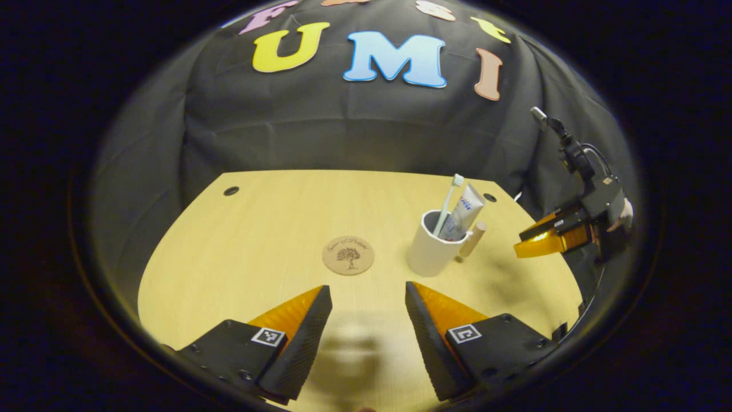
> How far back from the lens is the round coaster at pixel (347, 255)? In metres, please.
0.329 metres
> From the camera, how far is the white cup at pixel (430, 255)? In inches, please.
10.1 inches
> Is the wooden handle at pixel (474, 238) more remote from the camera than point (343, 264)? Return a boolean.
False
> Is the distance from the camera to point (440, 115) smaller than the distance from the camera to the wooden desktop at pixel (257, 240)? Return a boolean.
False
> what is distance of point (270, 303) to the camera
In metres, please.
0.233 metres
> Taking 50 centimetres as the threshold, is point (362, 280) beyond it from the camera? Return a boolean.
False
